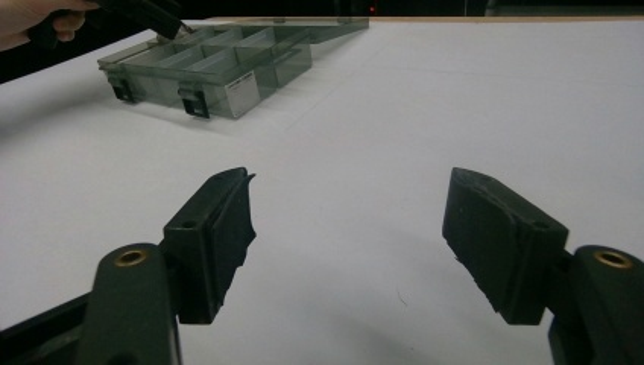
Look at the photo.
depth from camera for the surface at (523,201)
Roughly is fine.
Approximately 0.08 m.

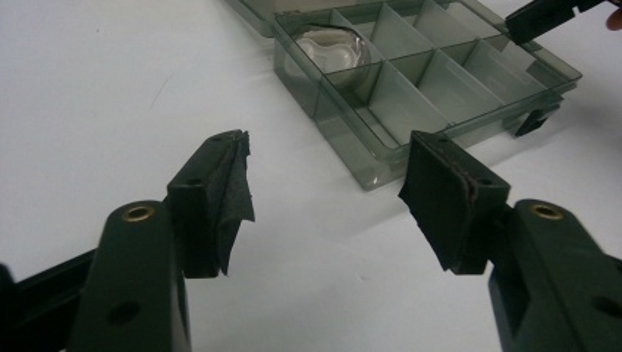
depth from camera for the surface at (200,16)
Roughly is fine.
Approximately 0.27 m.

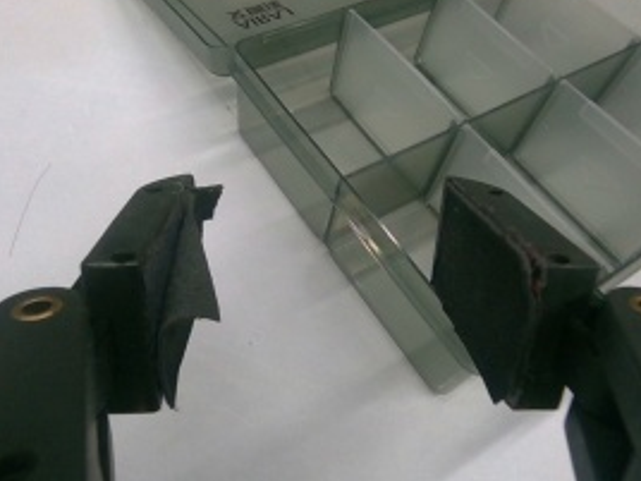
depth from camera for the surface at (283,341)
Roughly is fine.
Approximately 0.17 m.

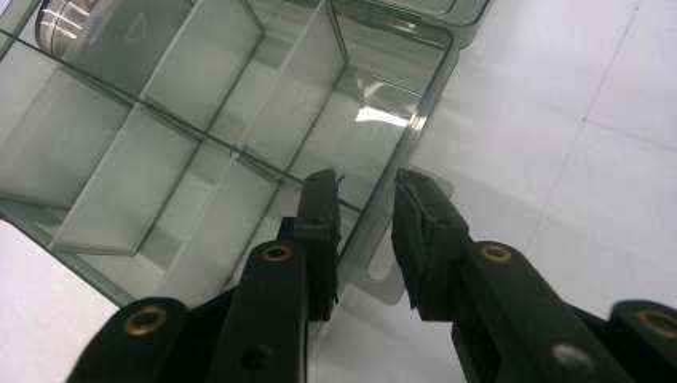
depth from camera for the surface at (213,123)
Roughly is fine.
Approximately 0.17 m.

